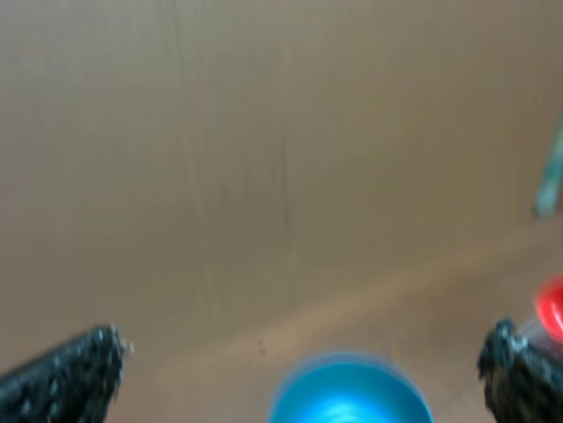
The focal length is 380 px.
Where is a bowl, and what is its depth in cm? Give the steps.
Pixel: (347, 388)
Opposite edges: (279, 387), (415, 387)
Apparent size = 415 - 279 = 136 px
Actual size: about 15.3 cm
Depth = focal length * actual size / apparent size = 380 * 15.3 / 136 = 42.8 cm
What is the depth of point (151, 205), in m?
0.483
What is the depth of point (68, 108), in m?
0.403
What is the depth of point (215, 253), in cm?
55.4
